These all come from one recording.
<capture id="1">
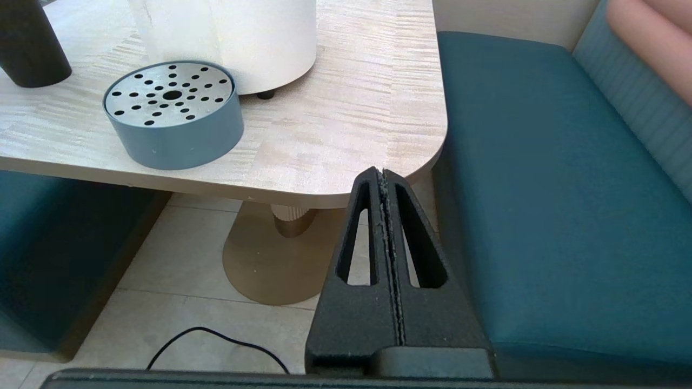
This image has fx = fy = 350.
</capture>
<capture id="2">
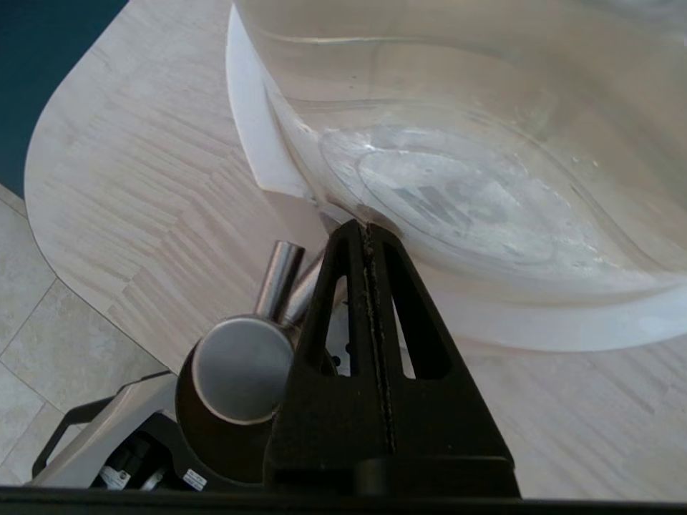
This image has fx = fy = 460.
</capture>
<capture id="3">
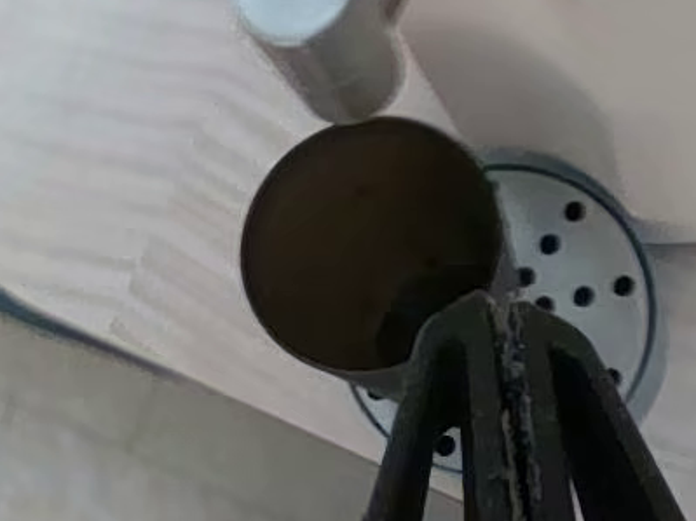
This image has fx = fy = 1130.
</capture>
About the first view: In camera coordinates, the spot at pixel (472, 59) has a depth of 117 cm.
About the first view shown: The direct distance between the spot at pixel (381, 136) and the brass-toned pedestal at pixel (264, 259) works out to 84 cm.
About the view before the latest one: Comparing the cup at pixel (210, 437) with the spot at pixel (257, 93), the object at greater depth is the cup at pixel (210, 437).
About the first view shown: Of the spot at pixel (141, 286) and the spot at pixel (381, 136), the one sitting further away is the spot at pixel (141, 286).
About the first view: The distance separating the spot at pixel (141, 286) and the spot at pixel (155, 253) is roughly 11 cm.
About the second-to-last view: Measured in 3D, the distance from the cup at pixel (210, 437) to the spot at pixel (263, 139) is 14 cm.
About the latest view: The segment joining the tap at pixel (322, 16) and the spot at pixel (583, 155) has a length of 19 cm.
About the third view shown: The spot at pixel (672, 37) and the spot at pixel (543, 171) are 14 cm apart.
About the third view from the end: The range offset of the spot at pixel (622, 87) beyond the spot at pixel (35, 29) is 64 cm.
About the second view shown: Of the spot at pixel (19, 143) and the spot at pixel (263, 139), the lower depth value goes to the spot at pixel (263, 139).
